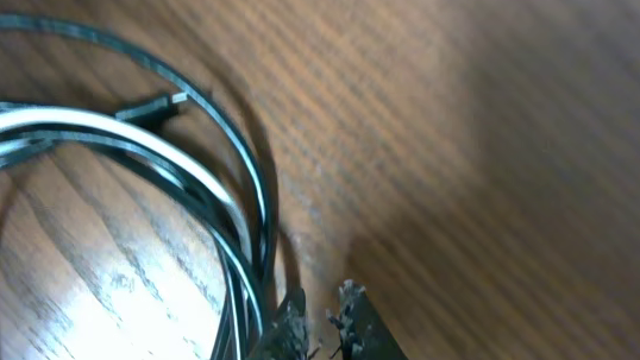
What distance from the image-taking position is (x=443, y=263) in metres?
0.127

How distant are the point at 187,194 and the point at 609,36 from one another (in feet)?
0.509

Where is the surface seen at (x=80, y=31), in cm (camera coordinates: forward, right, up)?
(13.5, -8.4, 5.2)

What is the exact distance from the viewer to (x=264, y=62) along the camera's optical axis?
0.440 ft

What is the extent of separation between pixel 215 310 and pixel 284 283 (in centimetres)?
2.4

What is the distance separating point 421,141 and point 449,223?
1.14 inches

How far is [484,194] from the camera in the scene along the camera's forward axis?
0.129 meters

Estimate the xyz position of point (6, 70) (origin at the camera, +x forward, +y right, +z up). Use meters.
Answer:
(0.133, -0.109, 0.038)

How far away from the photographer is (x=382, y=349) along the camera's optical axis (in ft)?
0.220

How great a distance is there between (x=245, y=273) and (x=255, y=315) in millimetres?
13

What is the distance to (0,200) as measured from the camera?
0.128 m

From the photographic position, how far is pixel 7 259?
0.413 ft

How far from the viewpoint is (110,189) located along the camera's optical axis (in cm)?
12.9

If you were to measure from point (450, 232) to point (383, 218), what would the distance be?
0.074ft

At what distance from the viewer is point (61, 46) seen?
134 millimetres

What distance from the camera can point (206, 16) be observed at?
0.136 metres

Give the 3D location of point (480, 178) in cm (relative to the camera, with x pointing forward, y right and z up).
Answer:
(13.0, 5.4, 0.0)

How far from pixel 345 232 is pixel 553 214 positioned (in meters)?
0.070
